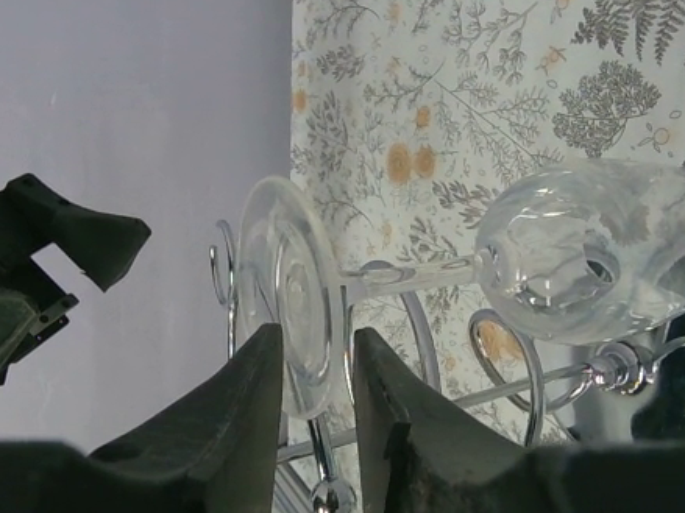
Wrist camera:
1. what is distance of pixel (365, 311) to the camera
Use centimeters. Use a full sentence.
Pixel (365, 311) sits 65.6 centimetres from the camera.
2. Verify: pixel (97, 176) has smaller depth from the camera than pixel (365, 362). True or false?
False
3. Depth estimate for pixel (373, 181), please. Use centimeters. Use a full sentence.
From the viewpoint of this photo, pixel (373, 181) is 61.4 centimetres away.
4. the depth at pixel (35, 237)? Use centimeters. Use a full sentence.
Pixel (35, 237) has a depth from the camera of 41.0 centimetres.
5. If I'm looking through this camera, how far away is pixel (27, 19)? Use centimeters. Use a full sentence.
In camera coordinates, pixel (27, 19) has a depth of 66.3 centimetres.
6. Tell me if pixel (30, 309) is beyond 50 centimetres from the camera. True or false?
False
7. Now find how far pixel (373, 181) is from pixel (365, 362). Use centimeters. Use a full sentence.
In the real scene, pixel (365, 362) and pixel (373, 181) are separated by 50.9 centimetres, point to point.
8. Determine the distance from pixel (30, 309) to pixel (97, 176). Use centimeters. Use a full sentence.
Pixel (30, 309) and pixel (97, 176) sit about 48.1 centimetres from each other.
